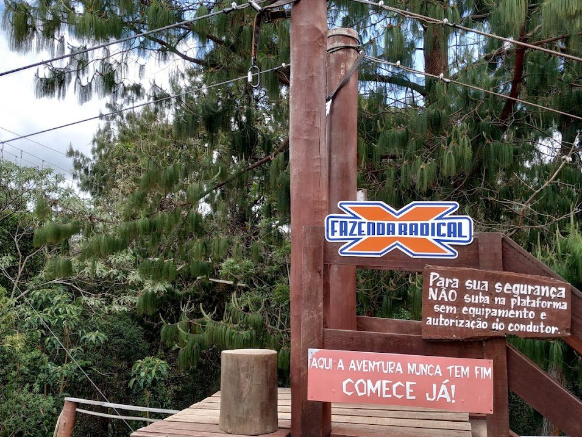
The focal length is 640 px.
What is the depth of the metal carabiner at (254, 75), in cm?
432.8
